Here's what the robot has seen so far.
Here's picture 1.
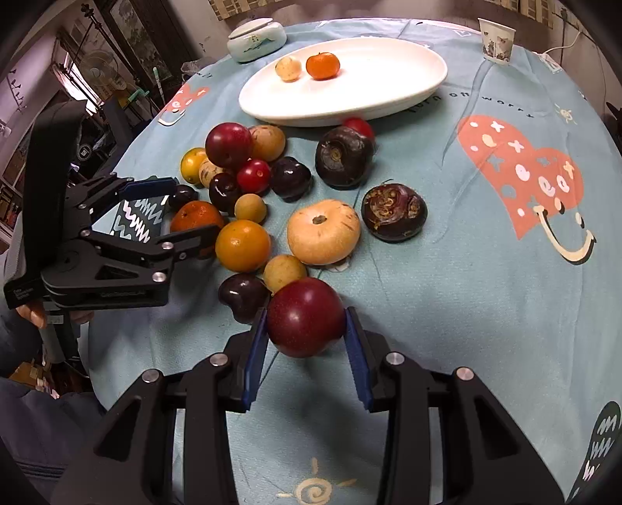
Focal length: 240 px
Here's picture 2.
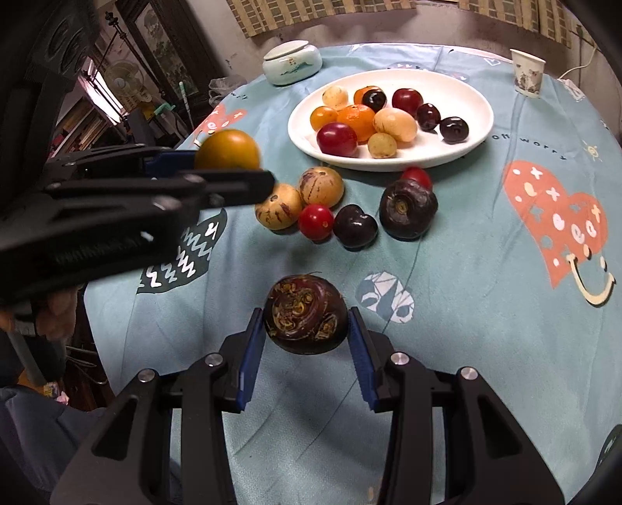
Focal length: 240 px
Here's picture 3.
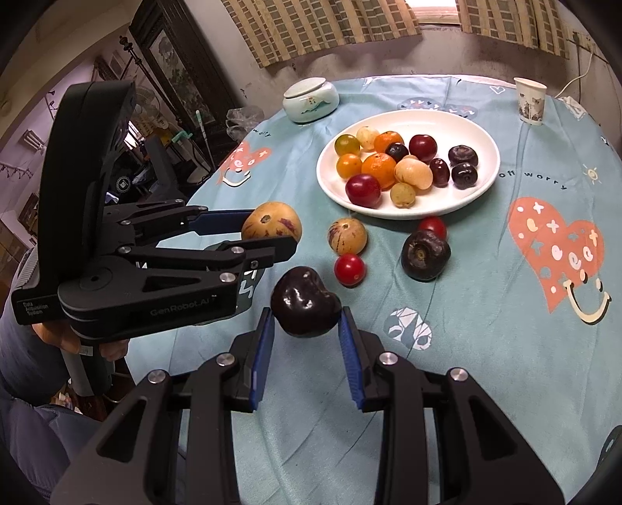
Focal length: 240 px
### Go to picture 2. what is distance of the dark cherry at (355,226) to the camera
Depth: 176 millimetres.

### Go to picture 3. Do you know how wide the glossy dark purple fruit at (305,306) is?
I'd put it at 36 millimetres.

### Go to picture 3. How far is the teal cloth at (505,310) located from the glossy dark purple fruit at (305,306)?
I'd say 184 millimetres.

